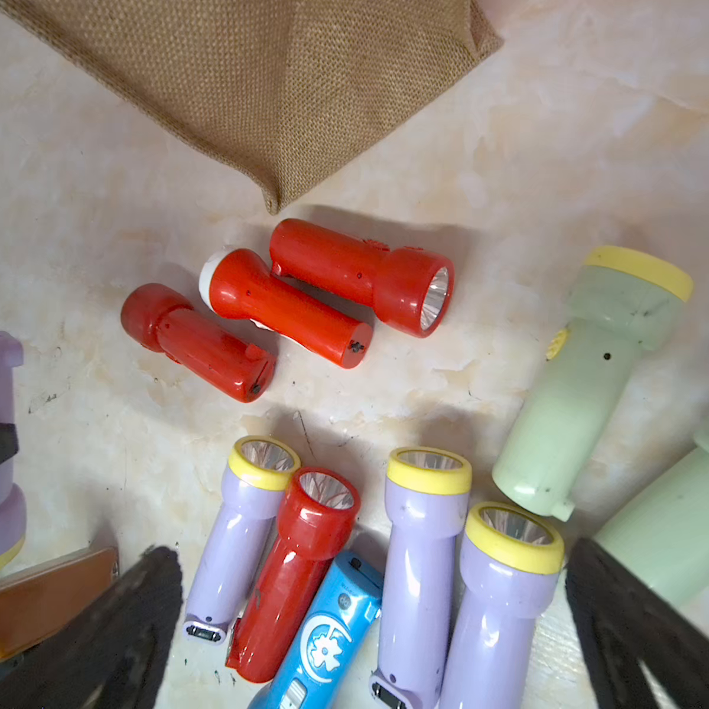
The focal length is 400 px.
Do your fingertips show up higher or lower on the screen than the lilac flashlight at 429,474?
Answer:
lower
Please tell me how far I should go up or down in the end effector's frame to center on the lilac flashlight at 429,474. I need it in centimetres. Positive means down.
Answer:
5.8
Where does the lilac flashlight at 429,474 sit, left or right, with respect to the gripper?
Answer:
right
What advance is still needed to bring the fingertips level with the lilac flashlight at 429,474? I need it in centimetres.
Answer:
8.9
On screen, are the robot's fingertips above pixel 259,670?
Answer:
yes
